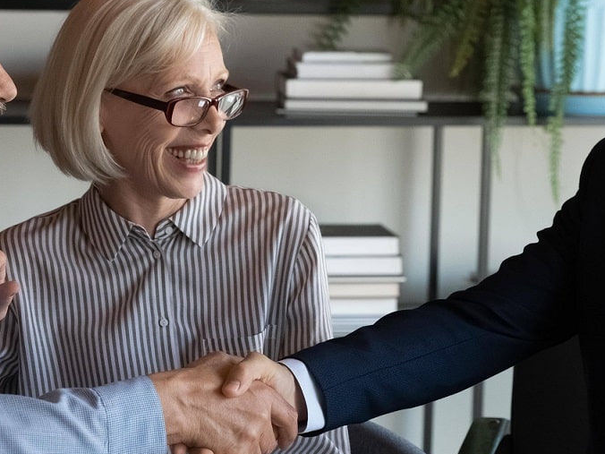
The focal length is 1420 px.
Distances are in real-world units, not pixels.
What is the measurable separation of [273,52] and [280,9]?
107 millimetres

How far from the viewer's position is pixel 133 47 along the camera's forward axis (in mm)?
2125

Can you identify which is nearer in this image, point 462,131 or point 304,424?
point 304,424

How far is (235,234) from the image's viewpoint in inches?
83.7

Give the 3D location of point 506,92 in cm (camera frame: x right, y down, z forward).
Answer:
(47, -31, 323)

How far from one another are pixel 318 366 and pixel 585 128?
188 centimetres

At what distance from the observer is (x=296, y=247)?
2124mm

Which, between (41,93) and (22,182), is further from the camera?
(22,182)

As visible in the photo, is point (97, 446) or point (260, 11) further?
point (260, 11)

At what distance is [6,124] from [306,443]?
1.46m

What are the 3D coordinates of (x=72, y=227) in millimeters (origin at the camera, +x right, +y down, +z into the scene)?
(-349, 0, 2150)

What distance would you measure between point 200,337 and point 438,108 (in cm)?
142

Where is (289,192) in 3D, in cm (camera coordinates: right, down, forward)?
(-3, -9, 356)

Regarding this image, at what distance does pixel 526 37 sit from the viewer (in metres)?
3.15

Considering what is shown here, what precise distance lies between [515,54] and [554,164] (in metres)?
0.27

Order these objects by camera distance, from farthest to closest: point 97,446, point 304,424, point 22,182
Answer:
1. point 22,182
2. point 304,424
3. point 97,446

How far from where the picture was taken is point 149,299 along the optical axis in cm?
209

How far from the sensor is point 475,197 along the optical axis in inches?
144

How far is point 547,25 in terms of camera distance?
3.15 m

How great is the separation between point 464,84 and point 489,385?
80 centimetres

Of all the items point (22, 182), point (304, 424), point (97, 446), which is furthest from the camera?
point (22, 182)

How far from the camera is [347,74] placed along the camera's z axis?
3.20 meters

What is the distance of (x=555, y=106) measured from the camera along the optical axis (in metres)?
3.24
